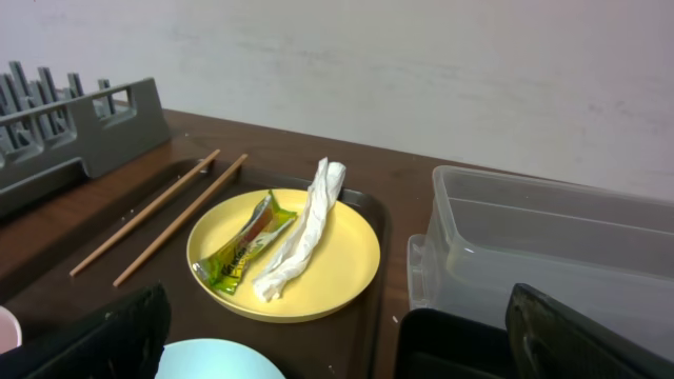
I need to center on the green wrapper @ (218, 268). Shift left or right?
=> Left, as far as I can tell.
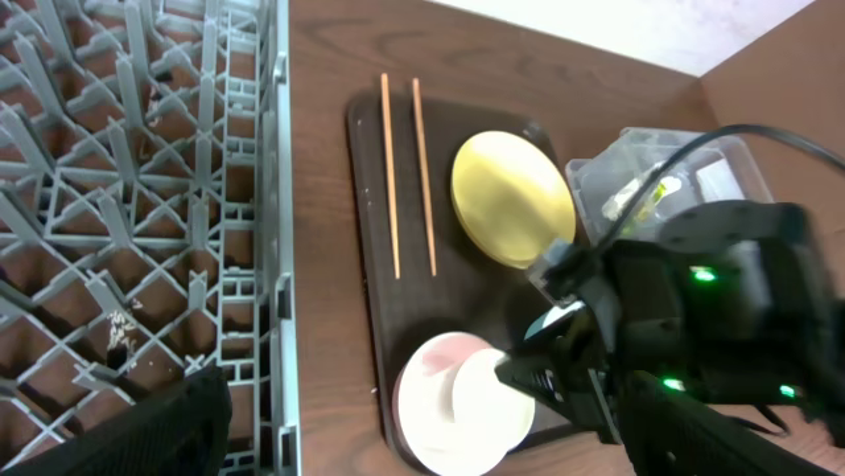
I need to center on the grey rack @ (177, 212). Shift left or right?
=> Left, as far as I can tell.
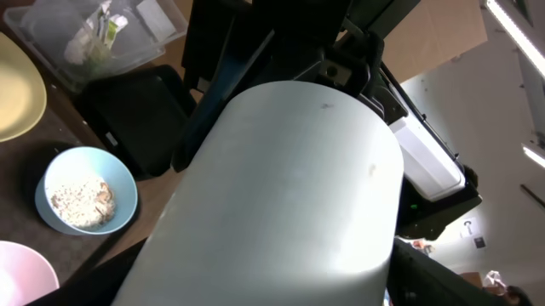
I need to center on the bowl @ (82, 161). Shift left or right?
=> Left, as far as I can tell.
